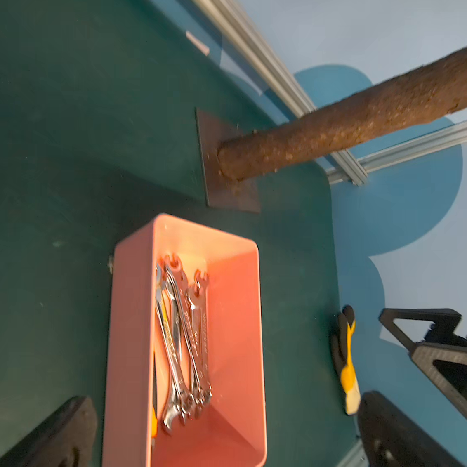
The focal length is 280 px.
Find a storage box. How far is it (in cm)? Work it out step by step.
Position in the image: (222, 438)
Endpoints: (109, 340), (261, 340)
Apparent size = 261 - 109 = 152 px
Physical size: about 16.5 cm
Distance from the camera = focal length * physical size / apparent size = 280 * 16.5 / 152 = 30.4 cm
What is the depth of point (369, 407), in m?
0.08
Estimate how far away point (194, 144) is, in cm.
39.8
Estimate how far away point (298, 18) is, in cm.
44.2
